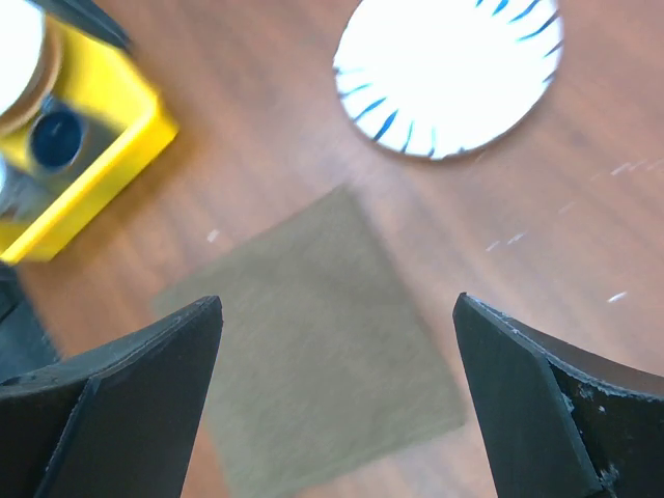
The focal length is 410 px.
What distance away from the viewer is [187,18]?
0.480 metres

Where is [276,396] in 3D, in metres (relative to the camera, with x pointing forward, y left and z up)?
(0.396, 0.062, -0.137)

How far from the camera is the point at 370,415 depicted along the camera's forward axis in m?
0.374

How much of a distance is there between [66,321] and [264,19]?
412 mm

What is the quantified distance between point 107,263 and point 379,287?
313 mm

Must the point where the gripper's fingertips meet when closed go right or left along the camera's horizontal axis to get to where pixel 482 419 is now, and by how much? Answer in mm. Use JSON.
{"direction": "right", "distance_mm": 44}

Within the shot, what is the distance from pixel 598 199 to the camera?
35.4 centimetres

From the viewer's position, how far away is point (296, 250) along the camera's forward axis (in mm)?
410

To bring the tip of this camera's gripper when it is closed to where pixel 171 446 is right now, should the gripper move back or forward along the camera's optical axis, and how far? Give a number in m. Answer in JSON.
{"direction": "back", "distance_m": 0.043}

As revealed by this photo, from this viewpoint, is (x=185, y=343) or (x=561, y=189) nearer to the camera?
(x=185, y=343)

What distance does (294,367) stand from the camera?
395 mm

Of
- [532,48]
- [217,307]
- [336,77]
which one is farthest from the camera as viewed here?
[336,77]

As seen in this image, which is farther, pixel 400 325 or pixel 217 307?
pixel 400 325

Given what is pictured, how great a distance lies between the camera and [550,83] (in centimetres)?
37.4

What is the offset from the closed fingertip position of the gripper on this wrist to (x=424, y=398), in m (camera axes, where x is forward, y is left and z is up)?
(0.216, -0.077, -0.111)

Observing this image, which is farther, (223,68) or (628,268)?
(223,68)

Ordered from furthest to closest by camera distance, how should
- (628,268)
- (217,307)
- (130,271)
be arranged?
(130,271), (628,268), (217,307)

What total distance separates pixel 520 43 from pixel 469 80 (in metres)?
0.056

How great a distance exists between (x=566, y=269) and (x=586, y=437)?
0.322 meters

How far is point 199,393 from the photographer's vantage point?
0.420 ft

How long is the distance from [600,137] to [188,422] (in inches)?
15.65

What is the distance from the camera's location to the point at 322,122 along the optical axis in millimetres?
423

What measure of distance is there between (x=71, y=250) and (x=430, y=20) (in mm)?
473

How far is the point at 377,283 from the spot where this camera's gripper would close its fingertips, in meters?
0.242

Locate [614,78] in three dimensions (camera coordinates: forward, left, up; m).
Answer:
(0.362, -0.247, 0.159)

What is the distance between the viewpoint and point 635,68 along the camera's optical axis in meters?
0.359

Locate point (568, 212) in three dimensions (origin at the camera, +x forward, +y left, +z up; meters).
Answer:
(0.358, -0.201, 0.038)
